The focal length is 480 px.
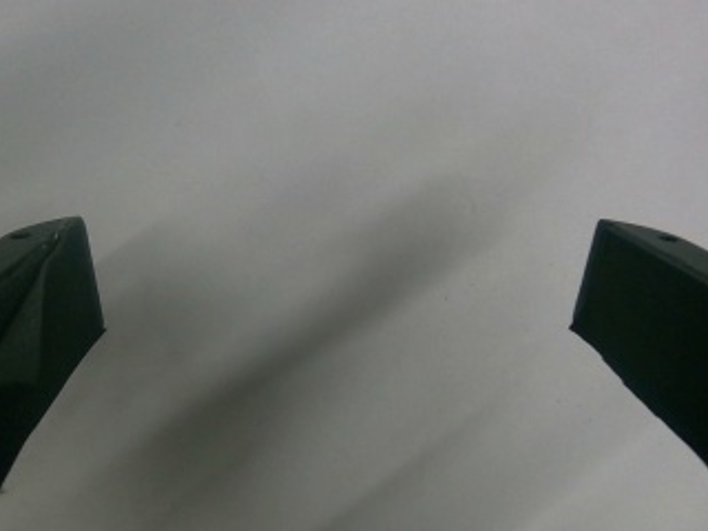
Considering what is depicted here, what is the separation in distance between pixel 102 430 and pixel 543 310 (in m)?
0.117

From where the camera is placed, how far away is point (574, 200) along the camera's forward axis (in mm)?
134

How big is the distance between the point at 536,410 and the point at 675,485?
0.210ft

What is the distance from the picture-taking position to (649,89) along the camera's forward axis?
0.134 meters

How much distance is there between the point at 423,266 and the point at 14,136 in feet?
0.314

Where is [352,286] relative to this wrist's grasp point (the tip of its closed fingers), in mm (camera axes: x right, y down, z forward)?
(4, 10, 11)

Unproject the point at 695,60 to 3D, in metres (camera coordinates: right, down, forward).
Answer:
(0.092, -0.055, 0.137)

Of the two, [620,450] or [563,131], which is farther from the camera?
[620,450]

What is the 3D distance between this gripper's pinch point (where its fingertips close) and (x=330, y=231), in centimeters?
0.8

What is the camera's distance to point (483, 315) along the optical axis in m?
0.132

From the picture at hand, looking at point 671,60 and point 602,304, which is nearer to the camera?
point 602,304

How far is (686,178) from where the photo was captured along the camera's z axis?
0.470 ft

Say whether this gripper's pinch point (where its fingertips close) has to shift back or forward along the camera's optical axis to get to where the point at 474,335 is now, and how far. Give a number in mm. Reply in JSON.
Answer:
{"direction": "forward", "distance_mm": 24}

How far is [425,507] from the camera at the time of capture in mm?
138

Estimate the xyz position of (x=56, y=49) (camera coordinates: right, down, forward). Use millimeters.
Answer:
(-60, -43, 91)

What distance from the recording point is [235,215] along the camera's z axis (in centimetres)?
10.8

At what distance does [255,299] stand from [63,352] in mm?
46

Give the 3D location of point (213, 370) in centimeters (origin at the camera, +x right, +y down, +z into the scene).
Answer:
(-3.4, 2.5, 11.2)

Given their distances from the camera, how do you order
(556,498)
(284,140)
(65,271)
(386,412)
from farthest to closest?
(556,498), (386,412), (284,140), (65,271)

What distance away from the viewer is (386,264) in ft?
0.396

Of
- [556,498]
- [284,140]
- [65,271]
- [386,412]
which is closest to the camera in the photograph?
[65,271]

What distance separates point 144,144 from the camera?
9.9 centimetres

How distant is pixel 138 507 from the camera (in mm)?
113

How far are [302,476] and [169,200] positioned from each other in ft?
0.255

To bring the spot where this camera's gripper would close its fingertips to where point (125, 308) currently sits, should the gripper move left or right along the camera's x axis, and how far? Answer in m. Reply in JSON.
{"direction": "left", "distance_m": 0.047}

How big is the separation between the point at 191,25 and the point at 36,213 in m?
0.051

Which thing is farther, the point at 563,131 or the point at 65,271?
the point at 563,131
